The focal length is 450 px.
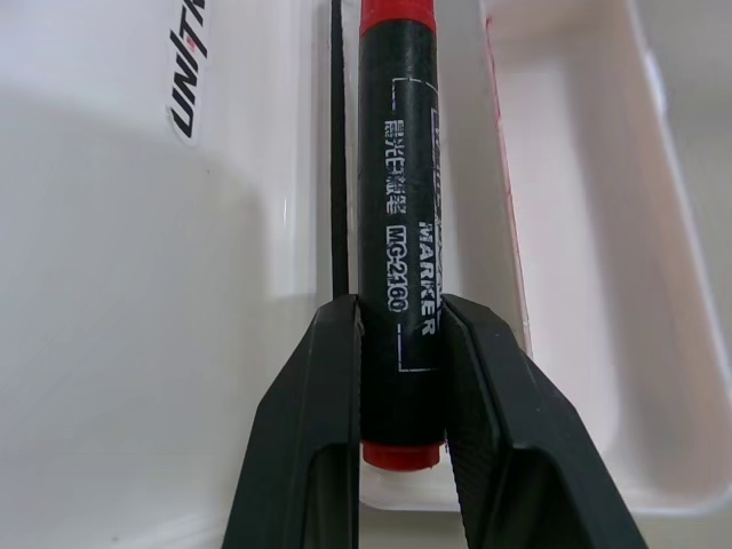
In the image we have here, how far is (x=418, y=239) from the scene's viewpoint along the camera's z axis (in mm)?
90

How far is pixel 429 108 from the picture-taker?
9.8 cm

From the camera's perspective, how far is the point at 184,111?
0.105 meters

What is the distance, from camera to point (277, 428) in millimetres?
63

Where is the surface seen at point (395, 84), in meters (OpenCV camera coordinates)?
(0.006, -0.041, 0.097)

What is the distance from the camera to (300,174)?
0.454 feet

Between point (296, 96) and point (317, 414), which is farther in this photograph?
point (296, 96)

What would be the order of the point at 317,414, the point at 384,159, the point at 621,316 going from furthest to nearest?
the point at 621,316 > the point at 384,159 > the point at 317,414

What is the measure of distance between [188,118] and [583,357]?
0.121m

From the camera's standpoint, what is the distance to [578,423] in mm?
63

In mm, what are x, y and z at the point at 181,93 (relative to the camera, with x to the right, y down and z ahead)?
(-43, -42, 104)

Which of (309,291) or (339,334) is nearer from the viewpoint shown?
(339,334)

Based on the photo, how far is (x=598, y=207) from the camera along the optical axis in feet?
0.444

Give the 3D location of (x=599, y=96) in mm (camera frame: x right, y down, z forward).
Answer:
(76, -58, 145)

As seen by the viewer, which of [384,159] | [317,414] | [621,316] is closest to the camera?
[317,414]

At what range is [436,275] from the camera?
0.298 feet

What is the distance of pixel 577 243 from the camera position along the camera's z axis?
0.133 metres

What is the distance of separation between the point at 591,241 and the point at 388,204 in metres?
0.075

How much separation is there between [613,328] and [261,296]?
99 millimetres

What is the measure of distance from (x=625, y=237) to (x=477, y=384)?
0.306 ft

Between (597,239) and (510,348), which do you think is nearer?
(510,348)

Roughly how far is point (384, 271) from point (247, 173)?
55 millimetres

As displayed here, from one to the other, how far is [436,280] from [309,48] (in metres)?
0.105
